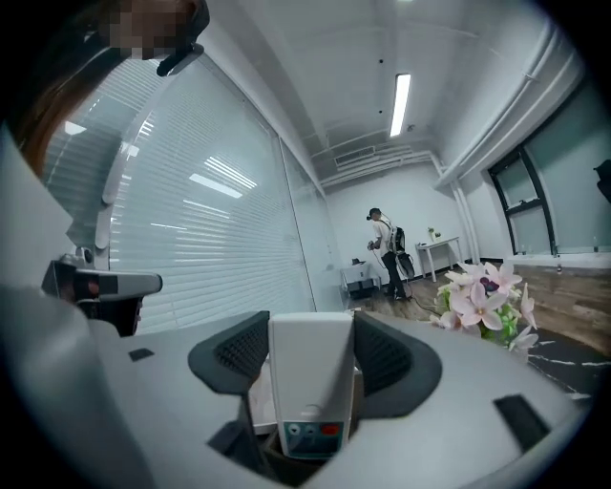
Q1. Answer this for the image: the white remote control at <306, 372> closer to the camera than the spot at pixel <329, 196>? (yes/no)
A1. Yes.

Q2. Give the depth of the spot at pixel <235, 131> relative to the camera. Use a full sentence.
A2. The z-distance from the camera to the spot at pixel <235, 131> is 67.7 cm.

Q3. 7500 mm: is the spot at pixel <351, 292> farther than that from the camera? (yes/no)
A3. No.

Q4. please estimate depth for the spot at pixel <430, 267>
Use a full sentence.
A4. From where the picture was taken, the spot at pixel <430, 267> is about 285.5 cm away.

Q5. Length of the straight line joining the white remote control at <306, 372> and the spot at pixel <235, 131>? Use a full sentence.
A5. Taking depth into account, the white remote control at <306, 372> and the spot at pixel <235, 131> are 105.8 cm apart.

